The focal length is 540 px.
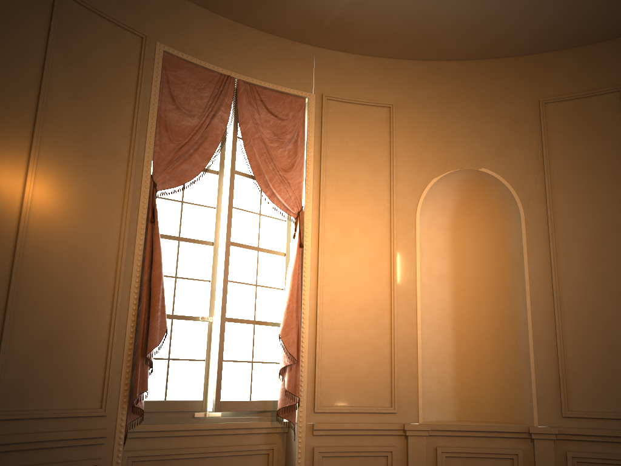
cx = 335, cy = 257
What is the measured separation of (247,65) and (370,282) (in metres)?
2.17

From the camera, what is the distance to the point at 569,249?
4.61 m

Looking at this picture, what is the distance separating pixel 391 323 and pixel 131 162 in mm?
2427

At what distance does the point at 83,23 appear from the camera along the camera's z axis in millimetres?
3757

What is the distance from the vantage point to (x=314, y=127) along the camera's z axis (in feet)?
15.9

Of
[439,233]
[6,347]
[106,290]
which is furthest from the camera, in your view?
[439,233]

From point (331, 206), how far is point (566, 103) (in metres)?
2.34

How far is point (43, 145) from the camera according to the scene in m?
3.42

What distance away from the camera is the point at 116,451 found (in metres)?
3.52

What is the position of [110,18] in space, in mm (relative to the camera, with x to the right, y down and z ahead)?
(-1634, -1740, 3911)

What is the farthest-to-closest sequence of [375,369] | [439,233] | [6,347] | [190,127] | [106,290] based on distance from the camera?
[439,233] → [375,369] → [190,127] → [106,290] → [6,347]

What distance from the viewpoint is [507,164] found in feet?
16.1

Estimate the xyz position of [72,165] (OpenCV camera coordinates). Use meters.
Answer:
(-1.74, -0.61, 3.56)

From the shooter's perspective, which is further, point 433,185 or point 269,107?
point 433,185

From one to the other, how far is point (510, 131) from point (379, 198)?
138cm

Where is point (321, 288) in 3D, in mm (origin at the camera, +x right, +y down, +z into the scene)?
(-120, 258, 4534)

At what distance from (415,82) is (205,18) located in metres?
1.99

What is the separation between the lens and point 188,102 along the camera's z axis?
429 centimetres

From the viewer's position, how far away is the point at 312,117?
191 inches

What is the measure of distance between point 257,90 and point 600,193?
3091 millimetres

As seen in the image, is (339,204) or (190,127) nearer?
(190,127)

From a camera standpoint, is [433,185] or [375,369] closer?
[375,369]

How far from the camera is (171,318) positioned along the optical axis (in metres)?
4.14
